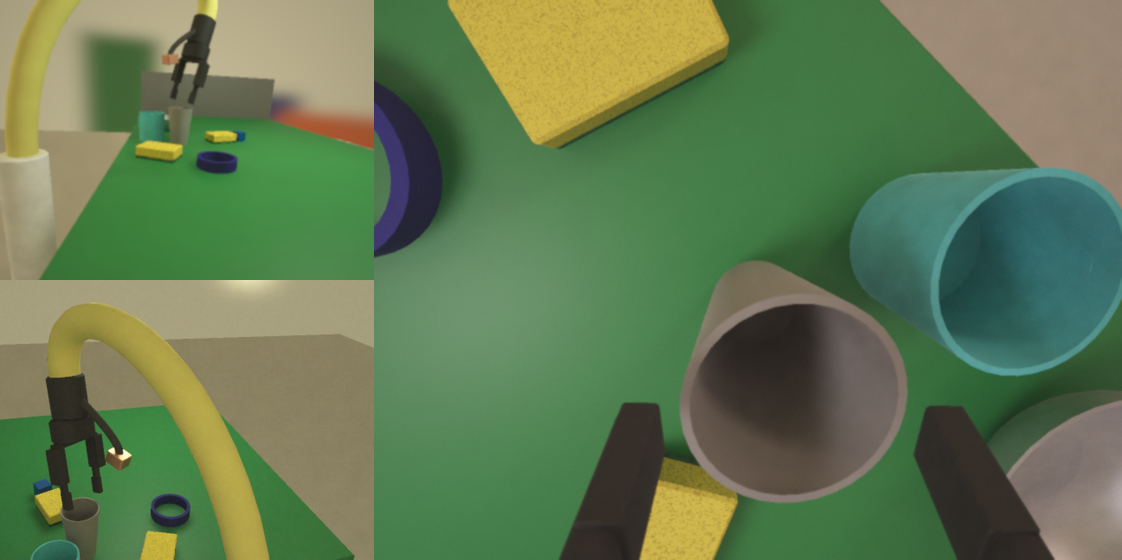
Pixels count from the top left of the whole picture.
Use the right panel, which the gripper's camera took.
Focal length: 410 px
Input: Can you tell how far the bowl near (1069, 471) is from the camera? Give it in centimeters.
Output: 28.4 cm
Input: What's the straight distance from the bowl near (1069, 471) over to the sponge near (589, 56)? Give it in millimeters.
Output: 387 mm
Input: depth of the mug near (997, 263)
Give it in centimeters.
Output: 22.2 cm
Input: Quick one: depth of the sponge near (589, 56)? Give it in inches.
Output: 6.8 in
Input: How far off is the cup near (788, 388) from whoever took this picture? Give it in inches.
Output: 7.6 in
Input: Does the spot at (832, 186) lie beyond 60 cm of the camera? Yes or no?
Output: no
